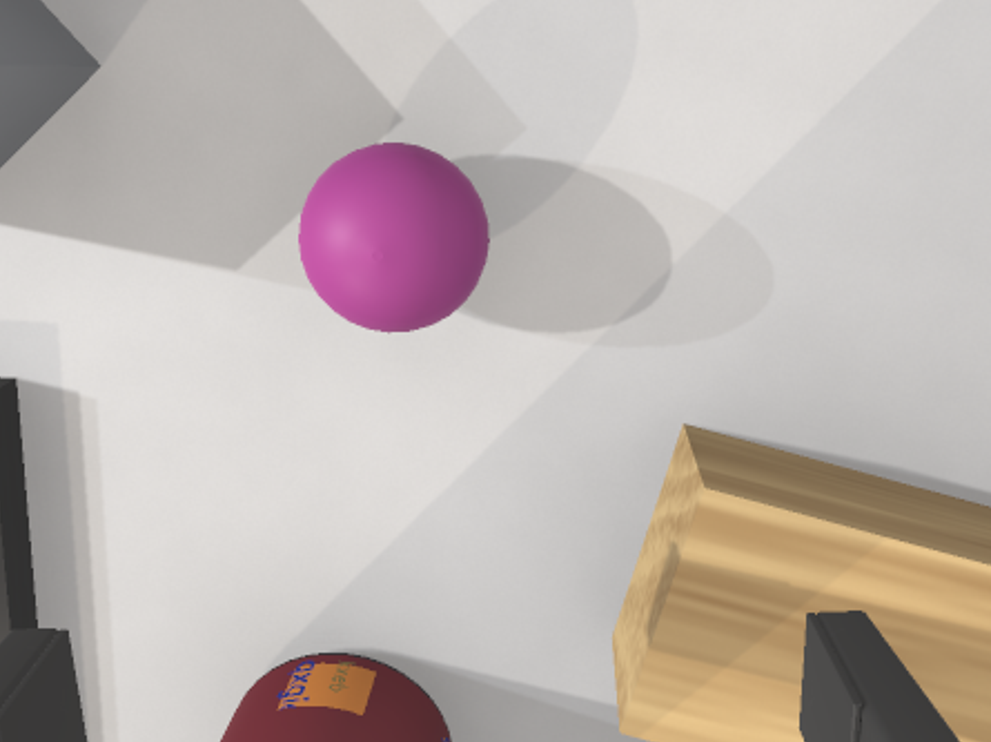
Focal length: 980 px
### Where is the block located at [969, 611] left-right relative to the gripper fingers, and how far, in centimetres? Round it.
9 cm right

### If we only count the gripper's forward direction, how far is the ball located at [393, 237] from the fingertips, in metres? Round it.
0.05 m

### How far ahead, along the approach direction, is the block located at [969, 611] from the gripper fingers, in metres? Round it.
0.05 m

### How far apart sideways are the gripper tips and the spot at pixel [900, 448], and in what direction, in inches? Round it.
4 in right

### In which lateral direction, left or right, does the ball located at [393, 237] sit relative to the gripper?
Left

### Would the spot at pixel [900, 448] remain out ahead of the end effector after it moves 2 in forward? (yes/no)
Yes

